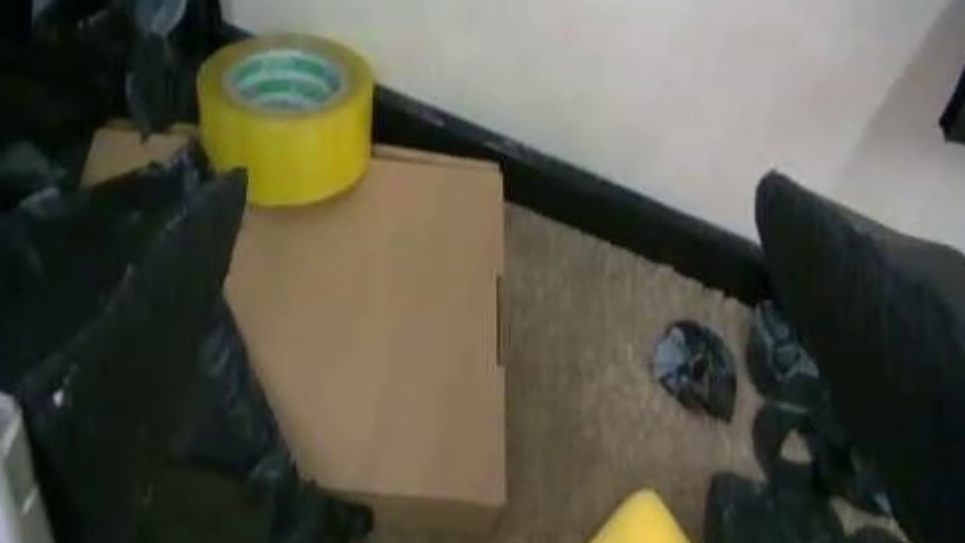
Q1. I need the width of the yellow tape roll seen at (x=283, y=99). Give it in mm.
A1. 110

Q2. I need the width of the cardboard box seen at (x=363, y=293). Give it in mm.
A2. 162

